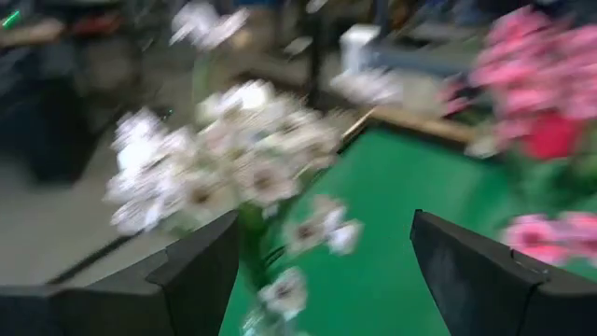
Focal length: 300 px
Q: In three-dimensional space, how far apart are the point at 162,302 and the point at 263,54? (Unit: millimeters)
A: roughly 4599 mm
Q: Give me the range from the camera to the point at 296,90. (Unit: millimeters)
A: Estimated at 3248 mm.
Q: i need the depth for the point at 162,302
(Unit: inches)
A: 2.2 in from the camera.
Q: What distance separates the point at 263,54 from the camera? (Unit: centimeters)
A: Estimated at 430.5 cm.
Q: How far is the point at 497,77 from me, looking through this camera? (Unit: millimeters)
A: Roughly 260 mm from the viewpoint.
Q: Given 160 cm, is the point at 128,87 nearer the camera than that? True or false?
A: false
